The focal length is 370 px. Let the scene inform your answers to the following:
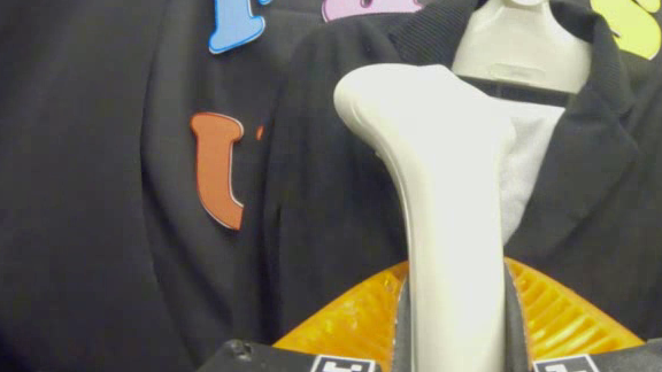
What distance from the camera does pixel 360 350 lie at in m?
0.094

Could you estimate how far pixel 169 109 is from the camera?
83.0cm

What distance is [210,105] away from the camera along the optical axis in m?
0.819

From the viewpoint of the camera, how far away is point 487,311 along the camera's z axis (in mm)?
104

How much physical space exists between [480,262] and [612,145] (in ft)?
0.652

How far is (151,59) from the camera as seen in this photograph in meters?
0.808

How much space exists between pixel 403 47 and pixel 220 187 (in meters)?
0.680

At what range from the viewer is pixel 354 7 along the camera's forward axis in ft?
2.250

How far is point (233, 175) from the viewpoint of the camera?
2.735ft

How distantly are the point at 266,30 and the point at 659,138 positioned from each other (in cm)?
76.4

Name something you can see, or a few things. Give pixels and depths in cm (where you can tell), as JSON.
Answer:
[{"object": "pale hanger form", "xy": [521, 39]}, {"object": "garment steamer", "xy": [443, 246], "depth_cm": 11.8}, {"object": "light panel", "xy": [530, 154], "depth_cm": 24.8}, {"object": "dark jacket", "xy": [615, 177], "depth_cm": 21.8}]

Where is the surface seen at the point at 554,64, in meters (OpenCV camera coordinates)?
(0.181, -0.113, 0.248)

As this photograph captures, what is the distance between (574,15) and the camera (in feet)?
0.788

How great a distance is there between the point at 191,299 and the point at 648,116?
3.598ft

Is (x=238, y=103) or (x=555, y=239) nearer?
(x=555, y=239)

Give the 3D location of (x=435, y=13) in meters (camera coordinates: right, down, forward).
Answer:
(0.075, -0.155, 0.253)

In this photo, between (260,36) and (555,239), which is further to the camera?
(260,36)

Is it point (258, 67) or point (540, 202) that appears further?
point (258, 67)
